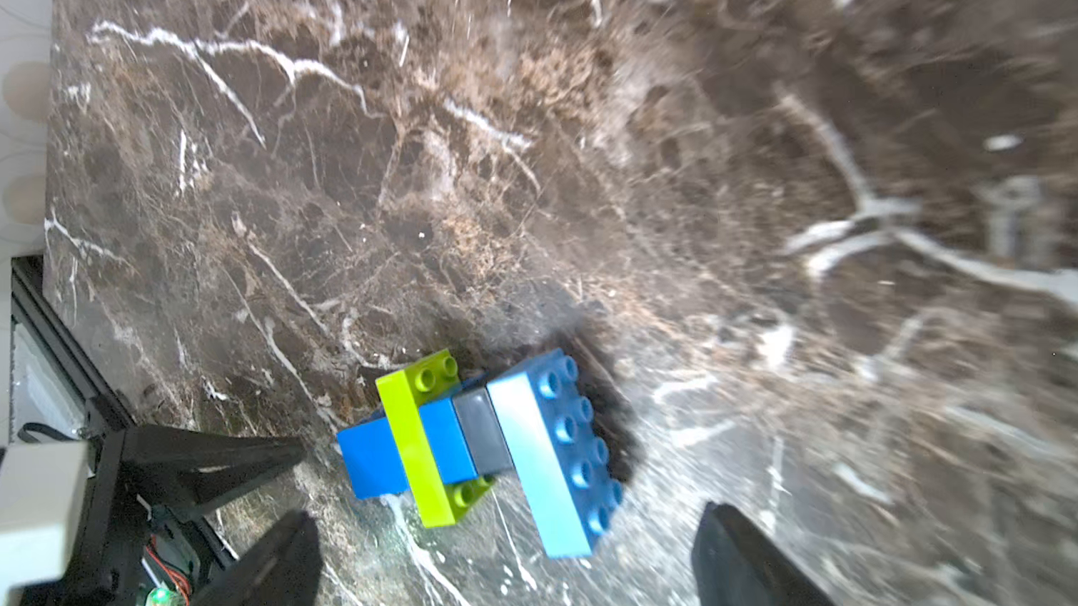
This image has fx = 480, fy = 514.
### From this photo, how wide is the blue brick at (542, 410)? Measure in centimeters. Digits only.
3.5

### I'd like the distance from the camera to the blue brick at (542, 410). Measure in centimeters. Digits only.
17.4

